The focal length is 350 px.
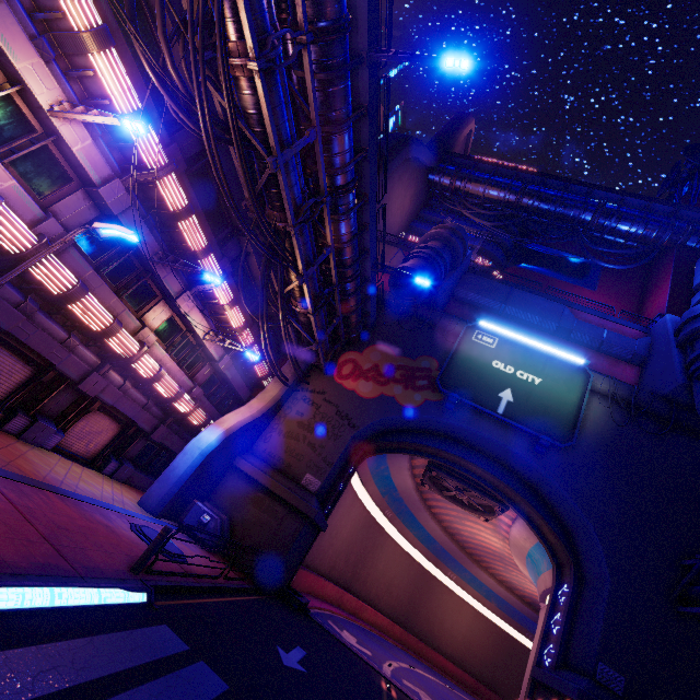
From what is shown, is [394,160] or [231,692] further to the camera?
[394,160]

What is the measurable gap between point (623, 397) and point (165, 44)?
987 inches

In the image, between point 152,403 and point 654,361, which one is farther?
point 654,361

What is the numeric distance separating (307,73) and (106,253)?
909 centimetres

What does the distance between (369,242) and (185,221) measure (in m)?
8.49

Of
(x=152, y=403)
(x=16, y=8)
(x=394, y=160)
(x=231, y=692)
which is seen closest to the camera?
(x=231, y=692)

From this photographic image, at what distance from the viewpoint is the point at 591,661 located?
14.2m

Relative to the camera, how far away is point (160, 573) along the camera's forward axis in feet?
28.9

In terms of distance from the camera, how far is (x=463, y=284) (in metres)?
27.8

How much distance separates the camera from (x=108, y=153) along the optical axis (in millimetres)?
10906

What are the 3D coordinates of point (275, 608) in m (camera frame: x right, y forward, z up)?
(-3.17, 14.83, -10.96)

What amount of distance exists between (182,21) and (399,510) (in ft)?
121

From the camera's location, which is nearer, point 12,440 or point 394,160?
point 12,440

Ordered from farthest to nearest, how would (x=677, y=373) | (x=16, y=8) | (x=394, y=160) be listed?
(x=394, y=160), (x=677, y=373), (x=16, y=8)

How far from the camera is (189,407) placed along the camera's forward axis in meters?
17.7

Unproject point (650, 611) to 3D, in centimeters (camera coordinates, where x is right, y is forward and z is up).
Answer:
(1262, 1471, -1101)

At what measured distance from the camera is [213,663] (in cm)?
705

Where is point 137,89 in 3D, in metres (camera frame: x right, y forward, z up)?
(-6.45, 10.61, 7.91)

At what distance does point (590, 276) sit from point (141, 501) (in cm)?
4664

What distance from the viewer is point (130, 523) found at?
36.9ft

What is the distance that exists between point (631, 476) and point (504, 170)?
36643 mm

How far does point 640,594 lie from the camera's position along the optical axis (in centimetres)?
1506

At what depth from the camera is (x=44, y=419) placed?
40.7 ft
